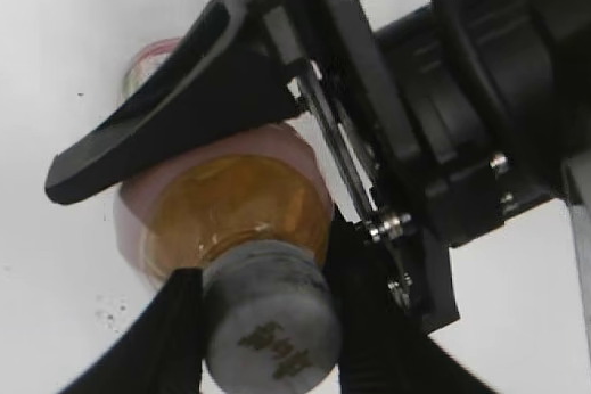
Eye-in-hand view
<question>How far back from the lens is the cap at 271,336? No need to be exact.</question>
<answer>10 centimetres</answer>
